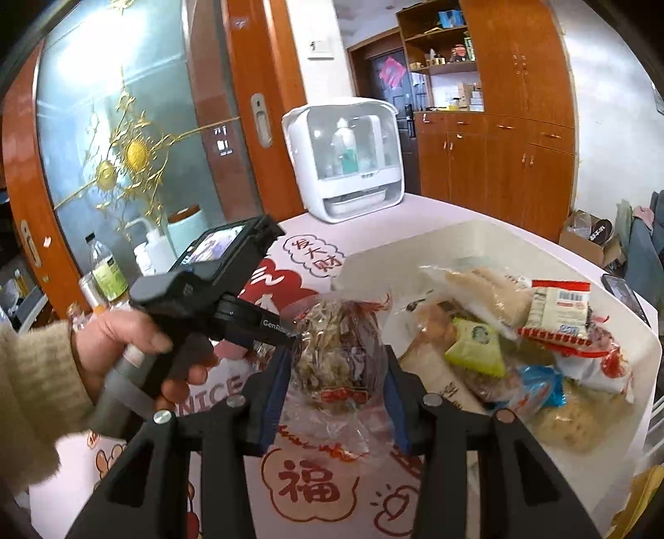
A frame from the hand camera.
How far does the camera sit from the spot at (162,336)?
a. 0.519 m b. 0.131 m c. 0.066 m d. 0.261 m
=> b
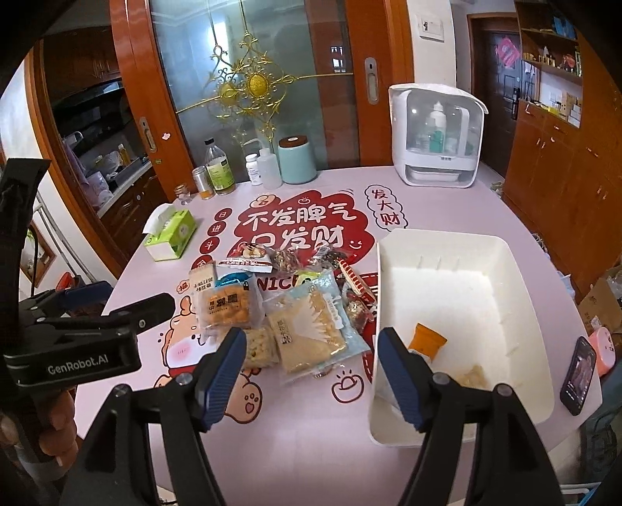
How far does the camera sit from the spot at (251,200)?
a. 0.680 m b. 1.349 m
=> a
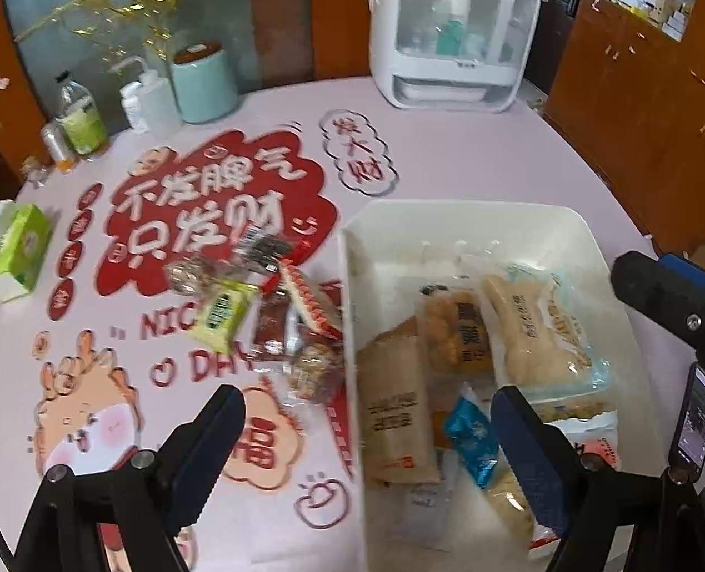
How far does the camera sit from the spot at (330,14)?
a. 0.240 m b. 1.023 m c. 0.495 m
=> c
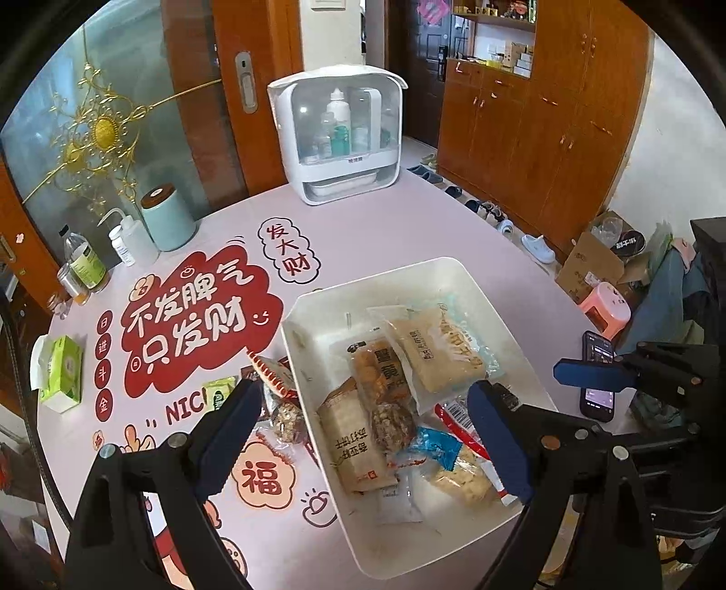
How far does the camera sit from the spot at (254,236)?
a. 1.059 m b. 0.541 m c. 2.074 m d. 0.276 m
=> b
